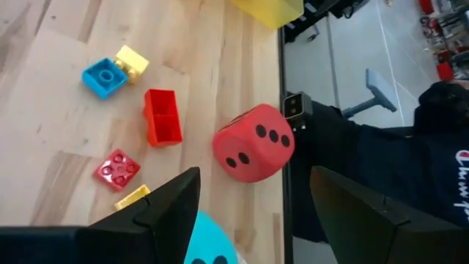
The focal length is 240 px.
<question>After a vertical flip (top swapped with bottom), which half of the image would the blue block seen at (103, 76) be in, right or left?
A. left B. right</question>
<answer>A</answer>
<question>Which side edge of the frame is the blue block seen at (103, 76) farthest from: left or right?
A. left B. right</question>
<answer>B</answer>
